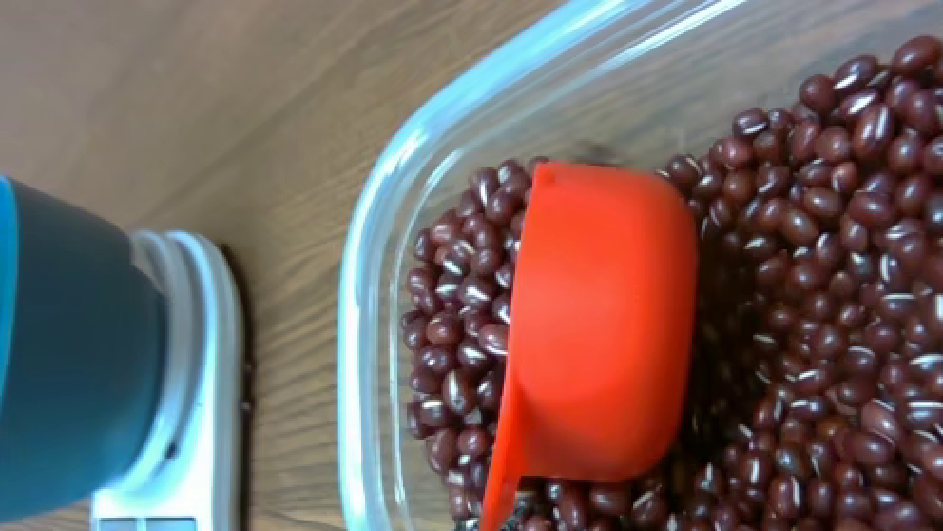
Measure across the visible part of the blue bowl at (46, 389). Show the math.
Actual size ≈ 13.8 cm
Opposite edges: (28, 514), (74, 207)
Size in the image = √((74 − 28)² + (514 − 207)²) = 310 px
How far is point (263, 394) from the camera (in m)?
0.31
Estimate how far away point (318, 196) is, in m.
0.30
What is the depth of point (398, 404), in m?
0.14
